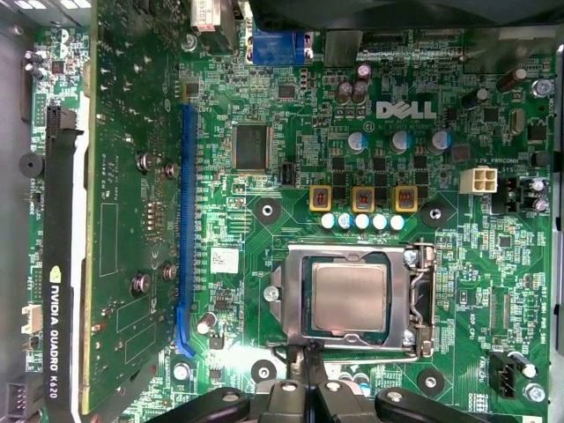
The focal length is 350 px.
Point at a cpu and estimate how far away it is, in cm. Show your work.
Location: (352, 299)
Endpoints: (311, 298), (386, 298)
Size in the image = 386 − 311 = 75 px
Actual size ≈ 3.3 cm
Depth = focal length × actual size ÷ size in the image = 350 × 3.3 ÷ 75 = 15.4 cm
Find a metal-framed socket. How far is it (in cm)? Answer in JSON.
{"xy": [414, 304], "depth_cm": 15.3}
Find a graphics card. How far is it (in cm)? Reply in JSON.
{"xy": [124, 221], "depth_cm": 10.8}
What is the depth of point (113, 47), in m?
0.100
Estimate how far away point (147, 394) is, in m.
0.166
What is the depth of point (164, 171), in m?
0.136
